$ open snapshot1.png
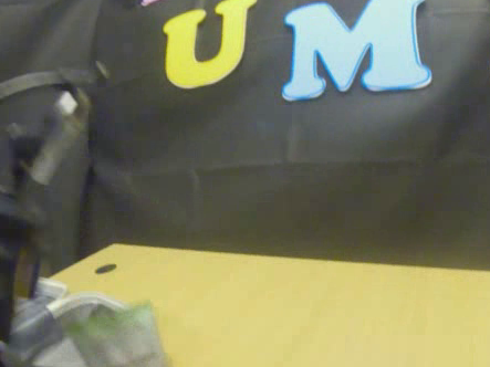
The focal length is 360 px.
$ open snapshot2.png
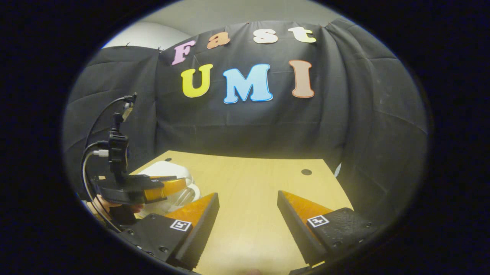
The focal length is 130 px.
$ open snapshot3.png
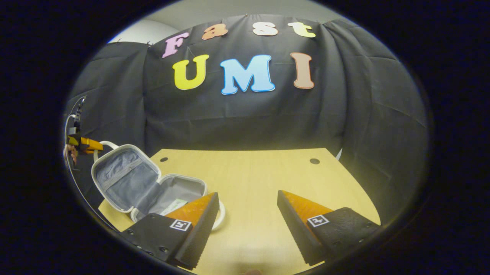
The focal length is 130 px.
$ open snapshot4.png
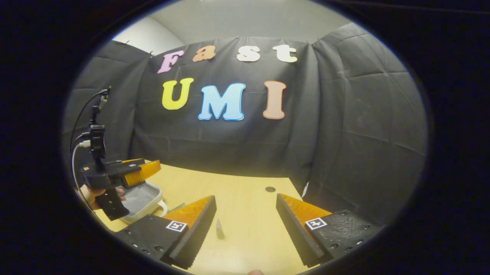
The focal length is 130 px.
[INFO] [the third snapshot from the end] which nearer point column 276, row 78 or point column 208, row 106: point column 276, row 78
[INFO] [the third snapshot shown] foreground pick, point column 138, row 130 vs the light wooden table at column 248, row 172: the light wooden table at column 248, row 172
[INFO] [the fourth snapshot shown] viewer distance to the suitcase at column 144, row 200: 14.0 in
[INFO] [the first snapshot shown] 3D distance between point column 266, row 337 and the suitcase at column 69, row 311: 12.0 in
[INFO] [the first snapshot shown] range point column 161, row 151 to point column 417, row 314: 31.5 in
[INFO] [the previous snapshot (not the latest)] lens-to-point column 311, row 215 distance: 3.1 in
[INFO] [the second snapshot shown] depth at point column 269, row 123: 29.7 in
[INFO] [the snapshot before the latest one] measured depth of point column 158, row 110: 30.3 in
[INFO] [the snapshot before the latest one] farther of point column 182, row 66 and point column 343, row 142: point column 343, row 142
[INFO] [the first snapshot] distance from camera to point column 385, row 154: 27.8 in
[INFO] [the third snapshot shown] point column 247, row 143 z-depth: 32.1 in
